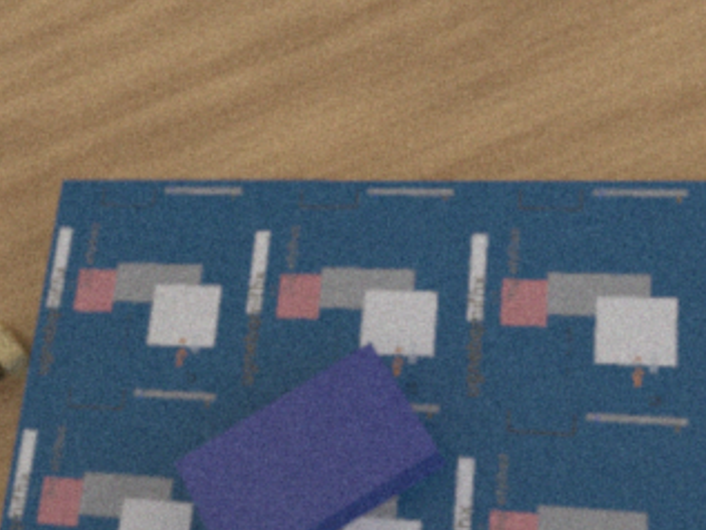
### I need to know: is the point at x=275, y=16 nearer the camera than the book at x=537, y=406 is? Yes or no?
no

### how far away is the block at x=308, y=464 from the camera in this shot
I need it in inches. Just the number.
10.8

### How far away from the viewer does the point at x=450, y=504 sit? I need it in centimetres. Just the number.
28.5

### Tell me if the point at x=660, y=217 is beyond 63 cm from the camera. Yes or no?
no

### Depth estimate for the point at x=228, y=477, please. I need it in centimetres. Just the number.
27.7

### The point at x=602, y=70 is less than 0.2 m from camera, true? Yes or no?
no

